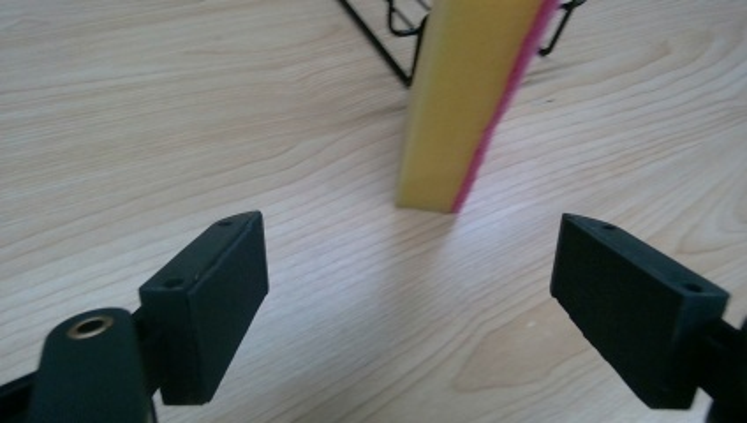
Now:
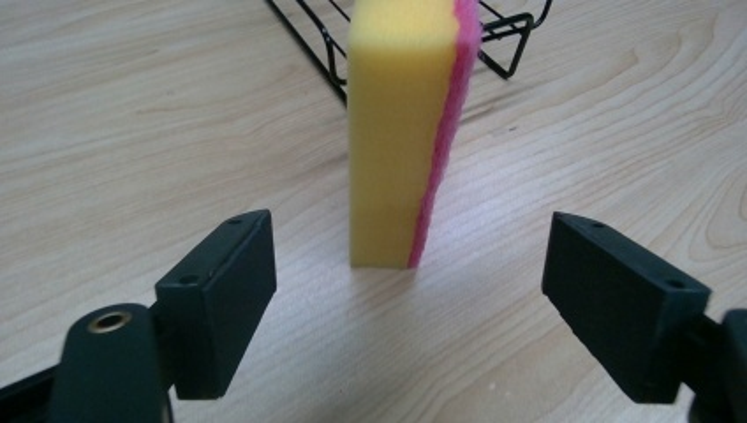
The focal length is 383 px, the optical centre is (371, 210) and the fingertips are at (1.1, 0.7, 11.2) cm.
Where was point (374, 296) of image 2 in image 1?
[417, 235]
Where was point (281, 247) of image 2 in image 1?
[327, 184]
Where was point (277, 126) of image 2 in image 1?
[323, 77]
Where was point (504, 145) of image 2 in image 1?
[542, 114]
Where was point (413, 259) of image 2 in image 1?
[458, 202]
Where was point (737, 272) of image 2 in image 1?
[745, 252]
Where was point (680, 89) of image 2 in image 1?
[711, 80]
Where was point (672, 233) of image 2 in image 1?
[702, 206]
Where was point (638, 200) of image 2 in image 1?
[670, 173]
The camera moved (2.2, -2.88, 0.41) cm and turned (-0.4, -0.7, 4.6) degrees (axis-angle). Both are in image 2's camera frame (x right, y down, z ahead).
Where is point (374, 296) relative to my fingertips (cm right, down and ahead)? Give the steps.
Match in image 1: (417, 235)
Lens distortion: small
Without the rotation = (417, 235) rotated by (0.4, 0.7, -4.6) degrees = (423, 228)
Disparity in y = 228 − 296 = -68 px
Pixels from centre = 228 − 210 = 18 px
Depth = (focal length × move down − pixels from centre × move ahead) ÷ disparity = (383 × (-2.88) − 18 × 0.41) ÷ (-68) = (-1103.04 − 7.38) ÷ (-68) = -1110.42 ÷ (-68) = 16.3 cm
Right of the camera = (x − centre x) × depth ÷ focal length = (374 − 371) × 16.3 ÷ 383 = 0.1 cm
Down from the camera = (y − centre y) × depth ÷ focal length = (296 − 210) × 16.3 ÷ 383 = 3.7 cm
Offset = (right, down, depth) − fingertips = (0.1, 3.7, 16.3) − (1.1, 0.7, 11.2) = (-1.0, 3.0, 5.1) cm
Between the fingers? no
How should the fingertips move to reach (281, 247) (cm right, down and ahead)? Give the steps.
Match in image 1: (327, 184)
Lens distortion: small
Without the rotation = (327, 184) rotated by (0.4, 0.7, -4.6) degrees = (330, 185)
Disparity in y = 185 − 247 = -62 px
Pixels from centre = 185 − 210 = -25 px
Depth = (focal length × move down − pixels from centre × move ahead) ÷ disparity = (383 × (-2.88) − (-25) × 0.41) ÷ (-62) = (-1103.04 − (-10.25)) ÷ (-62) = -1092.79 ÷ (-62) = 17.6 cm
Right of the camera = (x − centre x) × depth ÷ focal length = (281 − 371) × 17.6 ÷ 383 = -4.1 cm
Down from the camera = (y − centre y) × depth ÷ focal length = (247 − 210) × 17.6 ÷ 383 = 1.7 cm
Offset = (right, down, depth) − fingertips = (-4.1, 1.7, 17.6) − (1.1, 0.7, 11.2) = (-5.2, 1.0, 6.4) cm
Between the fingers? no
